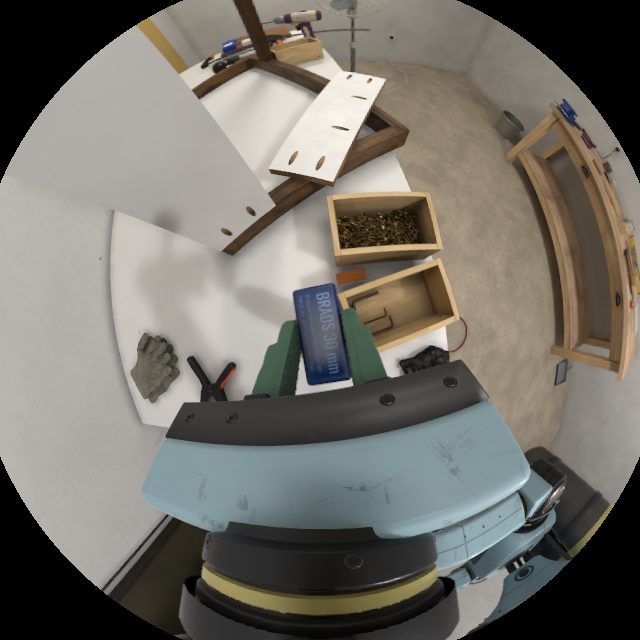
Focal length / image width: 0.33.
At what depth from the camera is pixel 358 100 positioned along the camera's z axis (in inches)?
10.53

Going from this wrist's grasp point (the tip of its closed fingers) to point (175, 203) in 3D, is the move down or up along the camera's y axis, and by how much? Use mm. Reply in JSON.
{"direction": "up", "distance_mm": 138}

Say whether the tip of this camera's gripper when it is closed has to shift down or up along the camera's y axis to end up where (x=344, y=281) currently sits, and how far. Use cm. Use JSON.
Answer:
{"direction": "up", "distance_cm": 6.9}

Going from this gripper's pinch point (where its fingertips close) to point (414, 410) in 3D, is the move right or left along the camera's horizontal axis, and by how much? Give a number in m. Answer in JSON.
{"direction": "right", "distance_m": 0.025}

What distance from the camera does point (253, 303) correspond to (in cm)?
39.3

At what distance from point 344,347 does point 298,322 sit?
36mm

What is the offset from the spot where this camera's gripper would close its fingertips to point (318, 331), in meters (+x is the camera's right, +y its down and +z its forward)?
(-0.002, 0.003, -0.009)

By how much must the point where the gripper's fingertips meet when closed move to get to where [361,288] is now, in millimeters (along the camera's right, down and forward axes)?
(58, -49, 136)

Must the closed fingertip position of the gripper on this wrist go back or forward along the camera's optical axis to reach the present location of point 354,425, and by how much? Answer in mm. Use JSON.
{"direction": "back", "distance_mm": 102}

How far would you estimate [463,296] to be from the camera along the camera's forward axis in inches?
45.92

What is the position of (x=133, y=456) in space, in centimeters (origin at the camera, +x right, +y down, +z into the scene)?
(-59.8, 43.8, 37.6)

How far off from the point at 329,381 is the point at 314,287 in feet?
0.218

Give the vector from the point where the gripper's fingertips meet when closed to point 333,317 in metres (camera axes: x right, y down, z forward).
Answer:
(0.009, -0.006, -0.009)

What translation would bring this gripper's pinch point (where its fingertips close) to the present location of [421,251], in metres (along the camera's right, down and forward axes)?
(0.157, -0.111, 0.135)

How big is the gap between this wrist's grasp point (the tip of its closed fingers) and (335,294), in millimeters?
26

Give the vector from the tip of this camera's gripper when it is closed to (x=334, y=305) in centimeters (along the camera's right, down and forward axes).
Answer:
(0.9, -1.5, -0.8)

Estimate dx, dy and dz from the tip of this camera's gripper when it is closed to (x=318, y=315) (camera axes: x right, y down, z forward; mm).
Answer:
(-2, -8, -8)

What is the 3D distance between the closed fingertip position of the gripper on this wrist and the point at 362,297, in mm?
226

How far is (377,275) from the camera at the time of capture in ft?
1.204

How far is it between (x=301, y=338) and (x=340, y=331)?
2.7 cm
